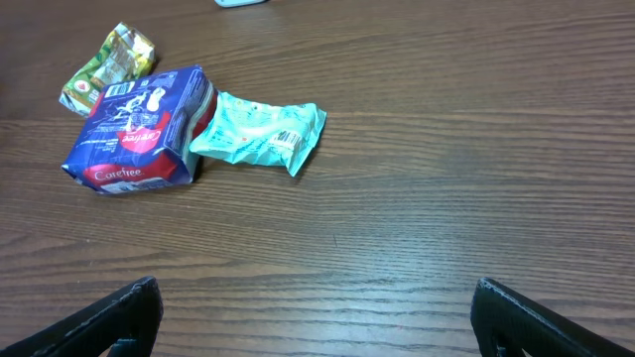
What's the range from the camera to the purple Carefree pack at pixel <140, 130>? The purple Carefree pack at pixel <140, 130> sits about 30 cm away.
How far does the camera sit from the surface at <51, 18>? Depth: 62 cm.
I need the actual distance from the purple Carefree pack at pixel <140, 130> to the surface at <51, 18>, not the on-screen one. Close to 54 cm.
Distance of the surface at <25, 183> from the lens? It's 39 cm away.
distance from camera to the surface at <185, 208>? Roughly 32 cm.
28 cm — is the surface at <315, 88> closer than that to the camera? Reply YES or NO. NO.
